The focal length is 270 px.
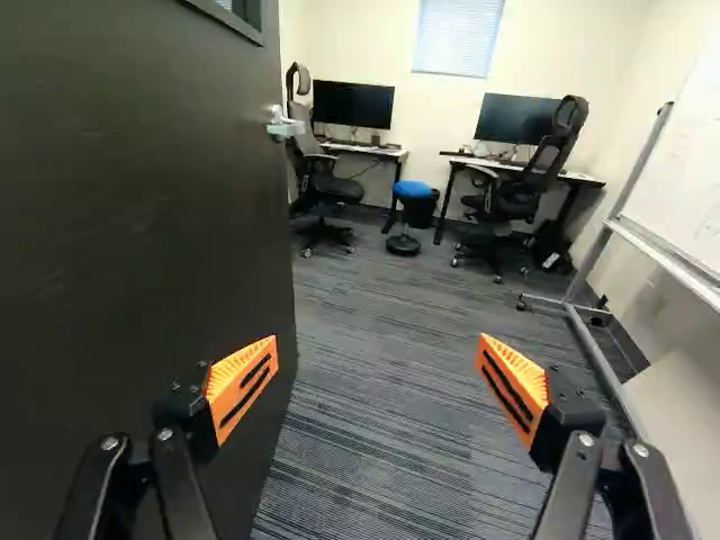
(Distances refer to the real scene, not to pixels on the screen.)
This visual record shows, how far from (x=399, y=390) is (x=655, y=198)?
1.46m

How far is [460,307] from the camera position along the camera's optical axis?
1789 millimetres

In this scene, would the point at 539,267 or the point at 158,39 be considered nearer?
the point at 158,39

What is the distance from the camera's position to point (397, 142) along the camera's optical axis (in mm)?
2816

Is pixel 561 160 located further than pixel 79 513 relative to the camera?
Yes

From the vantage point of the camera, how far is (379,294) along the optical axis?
1.83 meters

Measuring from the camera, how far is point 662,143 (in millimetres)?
1215

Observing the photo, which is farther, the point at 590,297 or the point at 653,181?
the point at 590,297

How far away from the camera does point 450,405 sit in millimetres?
1162

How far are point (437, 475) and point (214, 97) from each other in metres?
1.20

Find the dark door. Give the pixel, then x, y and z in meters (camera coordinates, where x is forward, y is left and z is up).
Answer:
(145, 224), at (0.318, 0.269, 0.069)

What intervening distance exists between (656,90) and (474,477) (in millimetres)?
2672

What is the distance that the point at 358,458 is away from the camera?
0.95m

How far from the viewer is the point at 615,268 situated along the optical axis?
5.883 ft

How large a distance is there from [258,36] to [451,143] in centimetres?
256.3

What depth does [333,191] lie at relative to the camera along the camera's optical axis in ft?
6.48

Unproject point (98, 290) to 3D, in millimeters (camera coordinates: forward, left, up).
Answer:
(264, 274, -9)

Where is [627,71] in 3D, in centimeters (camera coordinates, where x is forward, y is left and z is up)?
(211.8, -212.7, 174.0)
